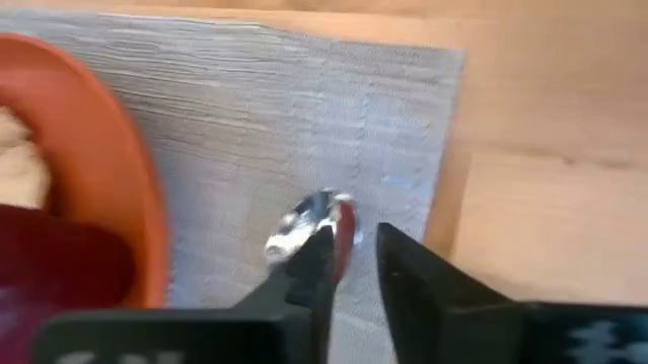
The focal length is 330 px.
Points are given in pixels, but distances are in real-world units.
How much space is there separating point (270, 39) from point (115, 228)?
116 millimetres

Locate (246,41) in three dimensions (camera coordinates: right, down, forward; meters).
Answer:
(-0.037, -0.068, 0.158)

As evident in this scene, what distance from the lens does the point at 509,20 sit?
0.12 metres

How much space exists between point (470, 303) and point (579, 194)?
92 millimetres

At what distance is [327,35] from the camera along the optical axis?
0.15m

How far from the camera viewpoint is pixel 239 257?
0.512ft

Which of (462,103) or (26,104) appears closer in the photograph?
(462,103)

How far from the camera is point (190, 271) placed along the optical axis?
0.17 metres

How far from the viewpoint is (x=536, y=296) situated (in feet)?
0.39

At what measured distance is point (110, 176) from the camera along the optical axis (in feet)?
0.52

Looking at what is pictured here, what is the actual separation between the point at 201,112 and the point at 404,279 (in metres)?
0.13

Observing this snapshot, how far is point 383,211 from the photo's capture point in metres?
0.14

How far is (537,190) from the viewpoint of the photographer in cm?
12.0

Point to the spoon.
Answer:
(309, 225)

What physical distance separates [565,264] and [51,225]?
7.49 inches

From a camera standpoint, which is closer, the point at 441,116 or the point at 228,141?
the point at 441,116

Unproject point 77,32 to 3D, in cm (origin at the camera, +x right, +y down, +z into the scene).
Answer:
(-14.6, -8.8, 19.3)

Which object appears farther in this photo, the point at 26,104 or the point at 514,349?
the point at 26,104
